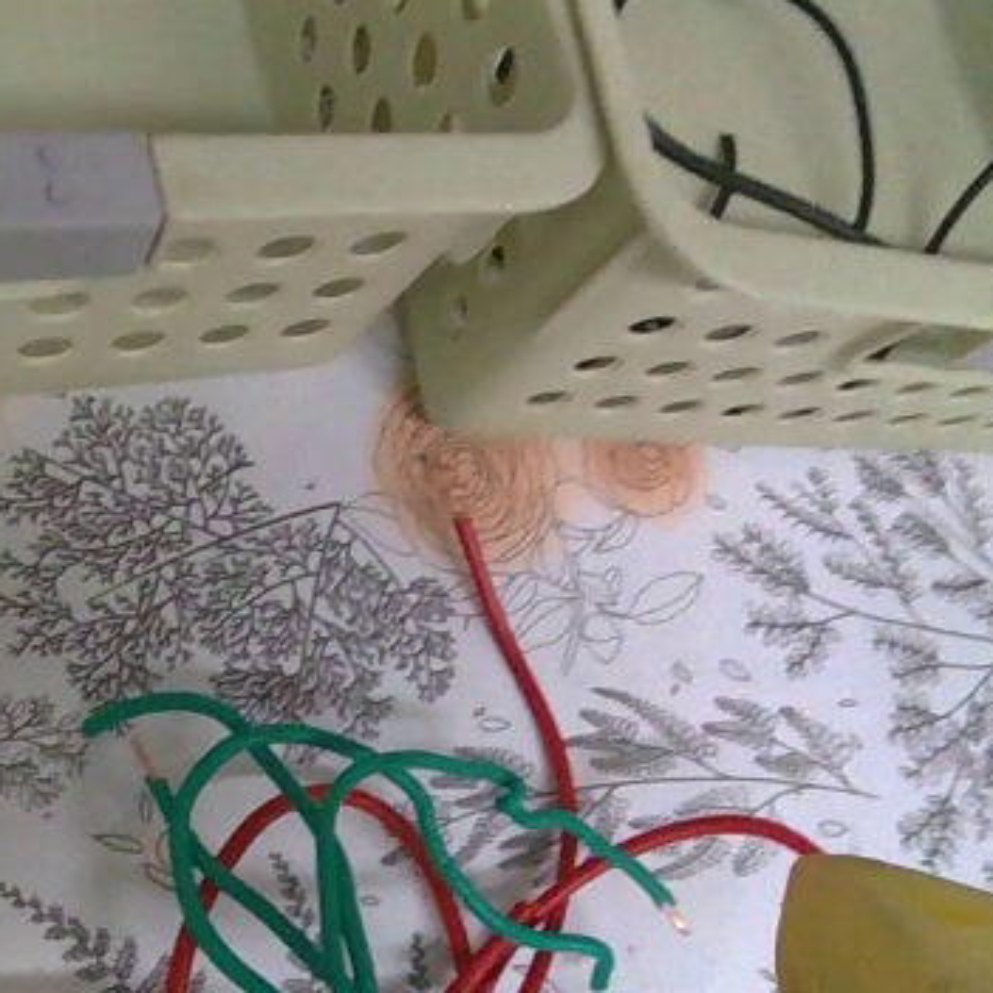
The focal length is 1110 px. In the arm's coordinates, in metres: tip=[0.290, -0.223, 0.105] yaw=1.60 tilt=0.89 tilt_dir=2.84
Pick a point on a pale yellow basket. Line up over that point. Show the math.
Pale yellow basket: pixel (261, 7)
Spot straight below the gripper: (157, 938)
Gap right in the image ≈ 0.008 m
Gap up in the image ≈ 0.177 m
Image right, in the arm's axes = (cos(yaw), sin(yaw)) = (cos(1.60), sin(1.60)) = (-0.029, 1.000)
Image up, in the arm's axes = (-sin(yaw), cos(yaw)) = (-1.000, -0.029)
Move = gap right × image right + gap up × image up = 0.008 × (-0.029, 1.000) + 0.177 × (-1.000, -0.029) = (-0.177, 0.003) m
Target = tip + move = (0.290, -0.223) + (-0.177, 0.003) = (0.113, -0.220) m
Length of the move = √((-0.177)² + 0.003²) = 0.177 m
Lined up before the move (within 0.02 m)? 0.177 ≥ 0.02, so no
